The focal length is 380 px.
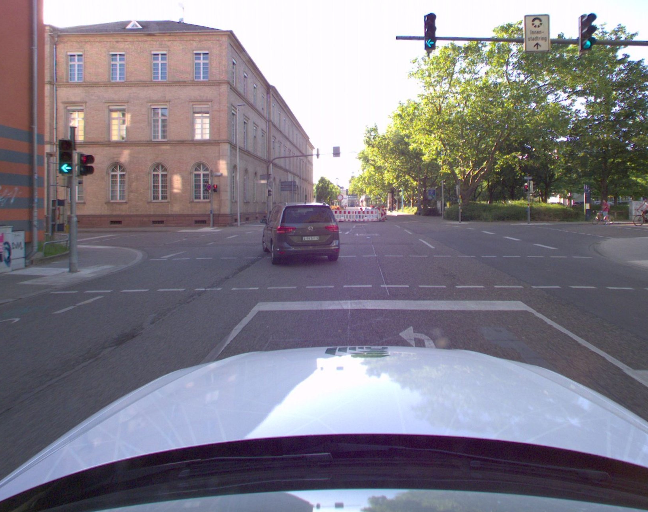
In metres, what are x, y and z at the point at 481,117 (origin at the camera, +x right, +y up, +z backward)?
(11.85, 10.20, -27.00)

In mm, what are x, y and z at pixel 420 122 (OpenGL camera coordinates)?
(7994, 10833, -29955)

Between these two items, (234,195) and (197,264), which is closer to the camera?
(197,264)

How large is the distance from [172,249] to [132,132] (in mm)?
17011

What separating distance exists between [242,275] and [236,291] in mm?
1560

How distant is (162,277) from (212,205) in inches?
752

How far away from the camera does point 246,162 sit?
31516 mm

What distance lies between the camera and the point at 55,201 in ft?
42.2

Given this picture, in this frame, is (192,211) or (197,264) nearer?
(197,264)

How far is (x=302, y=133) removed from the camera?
60894 millimetres

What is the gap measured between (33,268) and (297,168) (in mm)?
48904

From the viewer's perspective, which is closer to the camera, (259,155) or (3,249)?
(3,249)

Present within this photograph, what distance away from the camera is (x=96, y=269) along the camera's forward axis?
10.4 m

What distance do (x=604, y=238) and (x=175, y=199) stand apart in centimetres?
2549

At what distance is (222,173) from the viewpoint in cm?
2693

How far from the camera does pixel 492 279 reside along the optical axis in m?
7.53

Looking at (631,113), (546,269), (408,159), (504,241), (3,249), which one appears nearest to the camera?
(546,269)

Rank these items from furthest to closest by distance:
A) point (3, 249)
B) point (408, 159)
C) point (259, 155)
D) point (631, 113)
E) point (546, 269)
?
point (408, 159) → point (259, 155) → point (631, 113) → point (3, 249) → point (546, 269)

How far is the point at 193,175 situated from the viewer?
27.4 m

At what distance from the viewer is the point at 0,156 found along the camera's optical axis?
943 centimetres

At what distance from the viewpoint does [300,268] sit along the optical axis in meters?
9.47

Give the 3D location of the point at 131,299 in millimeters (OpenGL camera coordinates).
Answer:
(-3256, -686, -7010)

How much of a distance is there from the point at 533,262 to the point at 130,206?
1043 inches
